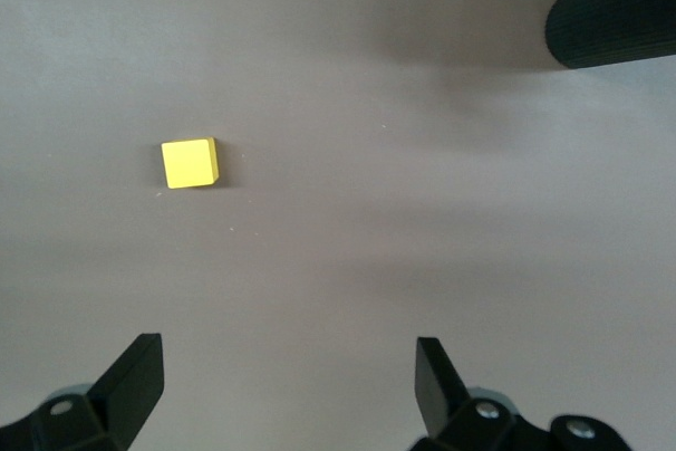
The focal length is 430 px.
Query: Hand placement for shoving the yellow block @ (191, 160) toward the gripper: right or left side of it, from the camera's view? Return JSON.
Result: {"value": "left"}
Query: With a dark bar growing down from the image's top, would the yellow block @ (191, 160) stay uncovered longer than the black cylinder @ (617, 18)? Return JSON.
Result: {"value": "yes"}
